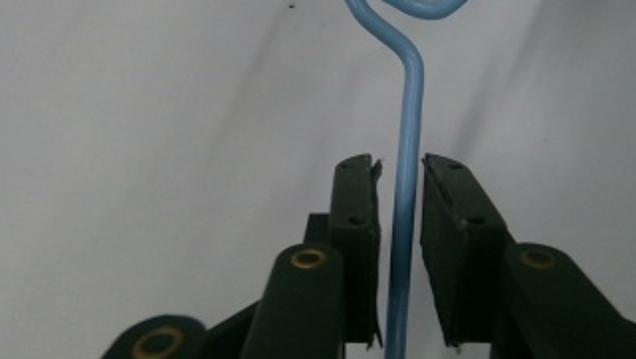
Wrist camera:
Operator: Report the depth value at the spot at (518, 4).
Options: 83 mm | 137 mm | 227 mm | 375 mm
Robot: 137 mm
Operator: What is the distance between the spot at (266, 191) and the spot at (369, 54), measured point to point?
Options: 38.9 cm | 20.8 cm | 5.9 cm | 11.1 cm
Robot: 5.9 cm
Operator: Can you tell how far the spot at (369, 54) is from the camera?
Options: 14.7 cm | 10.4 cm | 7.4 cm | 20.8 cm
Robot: 14.7 cm
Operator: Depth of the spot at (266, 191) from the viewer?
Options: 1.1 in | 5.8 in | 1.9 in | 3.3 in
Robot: 5.8 in
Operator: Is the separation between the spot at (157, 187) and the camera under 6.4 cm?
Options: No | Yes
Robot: No
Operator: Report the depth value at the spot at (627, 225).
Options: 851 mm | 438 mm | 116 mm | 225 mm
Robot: 116 mm
